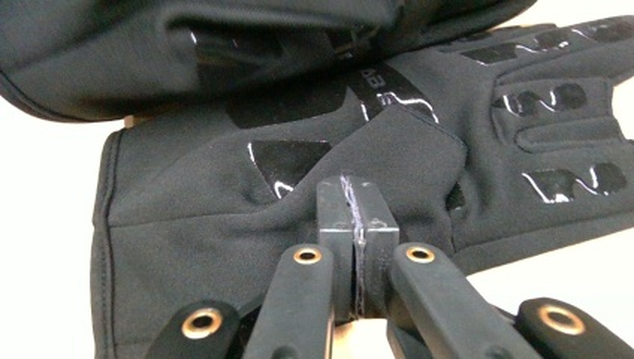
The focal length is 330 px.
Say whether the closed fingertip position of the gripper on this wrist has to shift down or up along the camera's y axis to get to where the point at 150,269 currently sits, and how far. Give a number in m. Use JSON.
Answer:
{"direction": "down", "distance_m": 0.023}

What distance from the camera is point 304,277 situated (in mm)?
62

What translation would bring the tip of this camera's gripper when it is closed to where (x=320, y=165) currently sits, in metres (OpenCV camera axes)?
(-0.007, -0.012, 0.020)

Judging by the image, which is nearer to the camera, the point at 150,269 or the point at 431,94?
the point at 150,269

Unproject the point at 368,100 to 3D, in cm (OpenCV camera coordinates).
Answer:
(2.7, -4.0, 16.6)

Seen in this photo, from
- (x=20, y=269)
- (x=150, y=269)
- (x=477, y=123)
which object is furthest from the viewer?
(x=477, y=123)

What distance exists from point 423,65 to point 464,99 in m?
0.031

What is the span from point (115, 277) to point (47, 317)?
41 mm

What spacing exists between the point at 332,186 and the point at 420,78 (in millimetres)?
109

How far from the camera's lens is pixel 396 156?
0.145 metres

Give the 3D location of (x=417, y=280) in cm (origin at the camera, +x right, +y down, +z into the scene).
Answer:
(1.9, 1.9, 6.1)

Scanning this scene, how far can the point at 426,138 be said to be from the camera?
155mm

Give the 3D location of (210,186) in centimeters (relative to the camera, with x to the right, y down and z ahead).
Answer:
(-4.1, 0.3, 12.4)

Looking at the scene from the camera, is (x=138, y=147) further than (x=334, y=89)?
No

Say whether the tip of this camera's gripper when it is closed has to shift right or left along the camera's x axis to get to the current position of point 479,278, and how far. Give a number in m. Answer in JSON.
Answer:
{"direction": "right", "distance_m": 0.051}

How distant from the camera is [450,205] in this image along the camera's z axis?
139 mm

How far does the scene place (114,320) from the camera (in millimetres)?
97

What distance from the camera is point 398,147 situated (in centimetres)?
14.8

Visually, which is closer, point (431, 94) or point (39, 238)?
point (39, 238)

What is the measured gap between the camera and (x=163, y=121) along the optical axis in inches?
6.30

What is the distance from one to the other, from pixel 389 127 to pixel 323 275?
0.356 ft

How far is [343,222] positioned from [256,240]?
0.158 ft

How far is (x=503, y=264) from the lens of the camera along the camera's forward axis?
12.0 cm

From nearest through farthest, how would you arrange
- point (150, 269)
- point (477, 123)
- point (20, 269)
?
point (150, 269) → point (20, 269) → point (477, 123)

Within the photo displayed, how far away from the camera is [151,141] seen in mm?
149

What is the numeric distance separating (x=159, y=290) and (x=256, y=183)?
5.1 centimetres

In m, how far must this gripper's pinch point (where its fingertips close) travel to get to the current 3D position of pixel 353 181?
0.009
